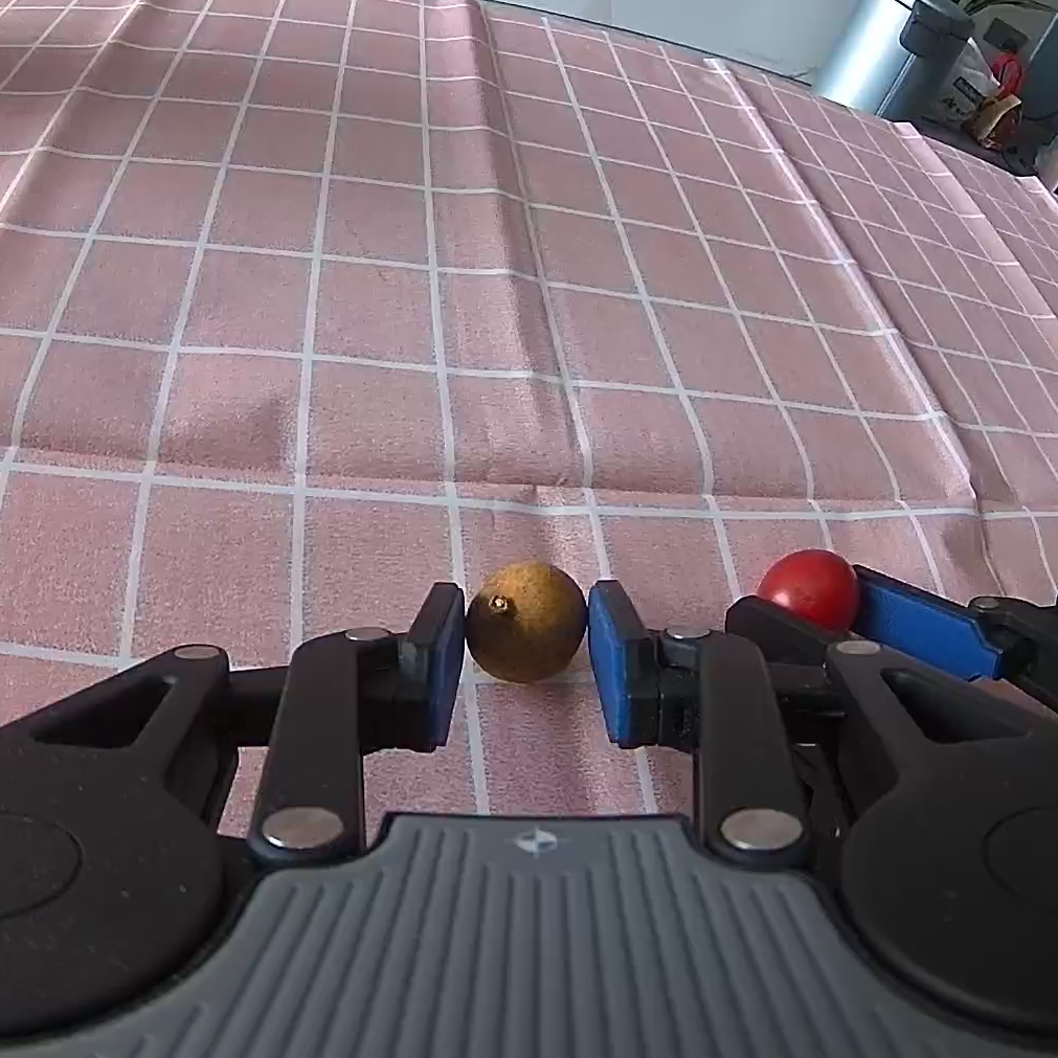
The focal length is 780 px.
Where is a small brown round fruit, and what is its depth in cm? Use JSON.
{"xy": [527, 615], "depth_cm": 14.9}
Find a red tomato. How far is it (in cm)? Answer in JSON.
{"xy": [812, 583], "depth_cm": 19.3}
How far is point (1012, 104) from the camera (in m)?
1.894
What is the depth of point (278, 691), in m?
0.093
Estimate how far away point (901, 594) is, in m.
0.187
